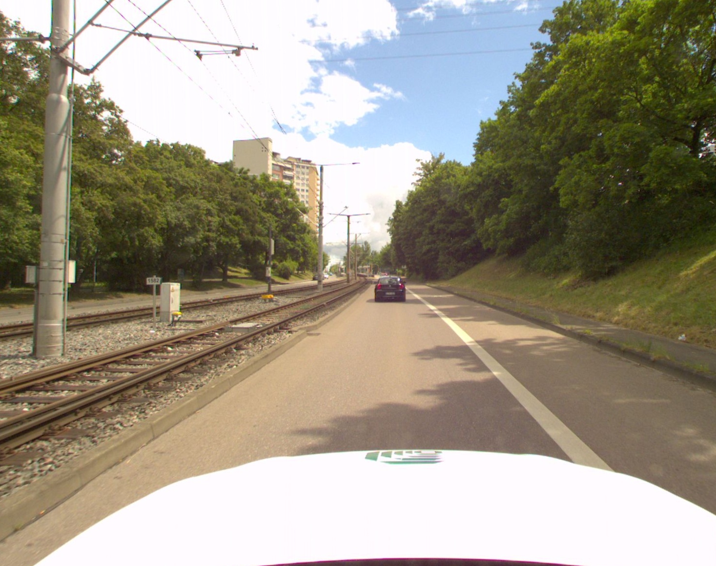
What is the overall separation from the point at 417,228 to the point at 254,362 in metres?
60.0

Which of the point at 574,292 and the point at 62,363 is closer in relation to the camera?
the point at 62,363

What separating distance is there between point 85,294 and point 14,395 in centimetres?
2602

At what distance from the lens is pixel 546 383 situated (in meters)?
6.36

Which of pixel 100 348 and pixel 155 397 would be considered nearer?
pixel 155 397

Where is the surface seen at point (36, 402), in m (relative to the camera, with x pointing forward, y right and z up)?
(6.23, -3.91, -1.44)

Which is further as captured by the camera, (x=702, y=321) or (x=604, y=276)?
(x=604, y=276)

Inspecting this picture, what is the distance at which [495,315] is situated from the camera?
1643 cm

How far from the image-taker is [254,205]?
158 ft

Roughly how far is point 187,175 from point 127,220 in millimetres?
6286

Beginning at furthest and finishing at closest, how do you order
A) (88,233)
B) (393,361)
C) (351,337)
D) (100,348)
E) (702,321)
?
(88,233) → (351,337) → (100,348) → (702,321) → (393,361)

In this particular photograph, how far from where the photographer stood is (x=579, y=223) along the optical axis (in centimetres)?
1773

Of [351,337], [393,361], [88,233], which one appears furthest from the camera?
[88,233]

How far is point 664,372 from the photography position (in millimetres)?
6675

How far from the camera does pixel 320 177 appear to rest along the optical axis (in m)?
40.6

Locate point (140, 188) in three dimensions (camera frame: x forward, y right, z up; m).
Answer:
(27.99, -12.22, 5.31)

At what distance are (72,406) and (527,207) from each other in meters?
26.2

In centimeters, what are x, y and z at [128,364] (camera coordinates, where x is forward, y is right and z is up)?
(856, -390, -138)

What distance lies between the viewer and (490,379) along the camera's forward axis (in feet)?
22.4

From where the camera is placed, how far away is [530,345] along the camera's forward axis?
9.60m

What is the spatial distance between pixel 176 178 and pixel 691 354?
33.1 metres

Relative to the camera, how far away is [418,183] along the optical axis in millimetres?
78485

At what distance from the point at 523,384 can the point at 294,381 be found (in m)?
3.23
